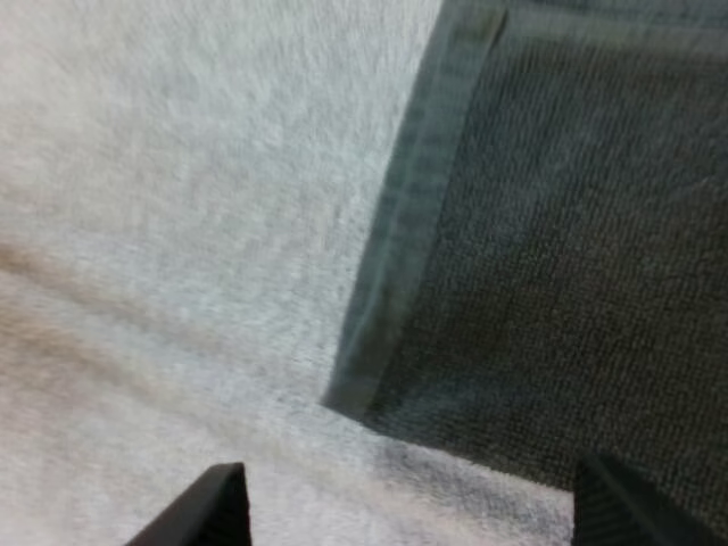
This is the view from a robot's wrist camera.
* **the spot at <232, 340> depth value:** 29 centimeters
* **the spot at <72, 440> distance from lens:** 32 centimeters
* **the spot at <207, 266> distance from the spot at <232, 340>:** 3 centimeters
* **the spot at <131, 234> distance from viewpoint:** 30 centimeters
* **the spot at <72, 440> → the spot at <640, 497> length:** 29 centimeters
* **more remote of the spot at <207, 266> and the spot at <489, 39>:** The spot at <207, 266>
